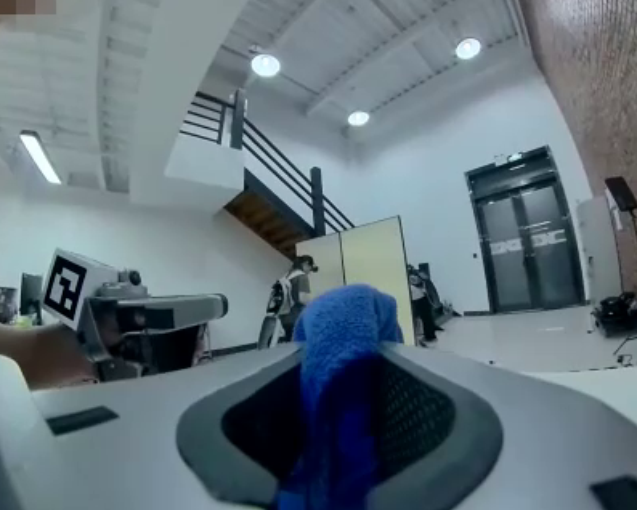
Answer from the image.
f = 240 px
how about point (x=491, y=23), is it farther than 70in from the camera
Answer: yes
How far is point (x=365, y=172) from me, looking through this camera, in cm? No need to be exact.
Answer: Point (x=365, y=172) is at a depth of 674cm.
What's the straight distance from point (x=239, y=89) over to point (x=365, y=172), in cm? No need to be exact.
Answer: As the crow flies, point (x=239, y=89) to point (x=365, y=172) is 423cm.
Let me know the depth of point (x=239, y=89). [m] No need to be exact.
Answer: From the viewpoint of this photo, point (x=239, y=89) is 3.57m away.
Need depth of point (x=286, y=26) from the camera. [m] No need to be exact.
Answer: The distance from the camera to point (x=286, y=26) is 3.62m.
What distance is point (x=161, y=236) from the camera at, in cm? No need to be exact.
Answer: Measured from the camera, point (x=161, y=236) is 381cm away.
